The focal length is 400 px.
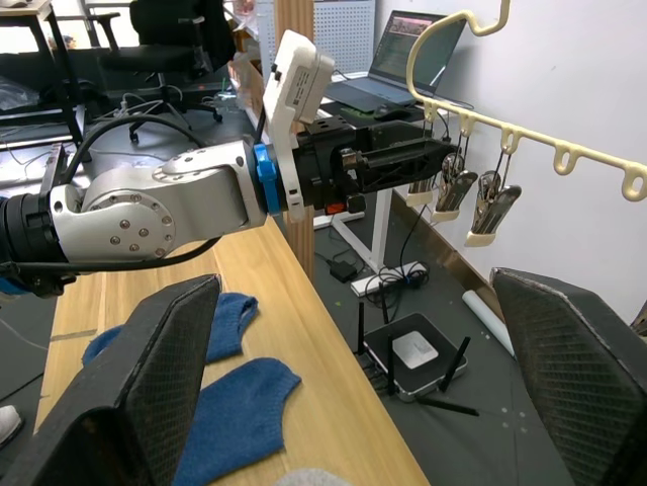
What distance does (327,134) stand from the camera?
0.257m

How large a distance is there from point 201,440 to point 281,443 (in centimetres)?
6.6

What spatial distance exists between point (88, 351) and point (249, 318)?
0.535 feet

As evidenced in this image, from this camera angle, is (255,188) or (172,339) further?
(255,188)

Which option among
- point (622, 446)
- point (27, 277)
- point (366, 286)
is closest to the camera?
point (622, 446)

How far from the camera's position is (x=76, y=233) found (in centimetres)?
23.8

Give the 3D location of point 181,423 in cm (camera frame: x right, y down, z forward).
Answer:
(-2.8, 3.6, 7.6)

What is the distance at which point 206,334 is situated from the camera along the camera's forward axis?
0.313 ft

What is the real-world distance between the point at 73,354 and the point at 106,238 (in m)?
0.239

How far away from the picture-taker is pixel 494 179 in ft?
0.919

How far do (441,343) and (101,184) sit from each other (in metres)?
1.140

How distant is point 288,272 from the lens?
1.724 ft

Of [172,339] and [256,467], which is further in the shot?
[256,467]

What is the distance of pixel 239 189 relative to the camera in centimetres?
26.3

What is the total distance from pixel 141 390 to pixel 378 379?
1151 millimetres

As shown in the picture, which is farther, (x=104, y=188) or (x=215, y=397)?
(x=215, y=397)

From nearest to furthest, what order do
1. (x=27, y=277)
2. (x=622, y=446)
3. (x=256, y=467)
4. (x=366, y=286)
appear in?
(x=622, y=446) < (x=27, y=277) < (x=256, y=467) < (x=366, y=286)

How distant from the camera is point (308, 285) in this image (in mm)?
507

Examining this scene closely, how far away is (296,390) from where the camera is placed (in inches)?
14.92

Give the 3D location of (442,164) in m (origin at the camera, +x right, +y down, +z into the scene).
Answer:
(0.083, -0.053, 0.278)

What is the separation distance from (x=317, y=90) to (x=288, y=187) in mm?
64

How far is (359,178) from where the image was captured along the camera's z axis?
0.264 m

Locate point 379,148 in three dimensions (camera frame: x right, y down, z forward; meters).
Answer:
(0.038, -0.062, 0.267)
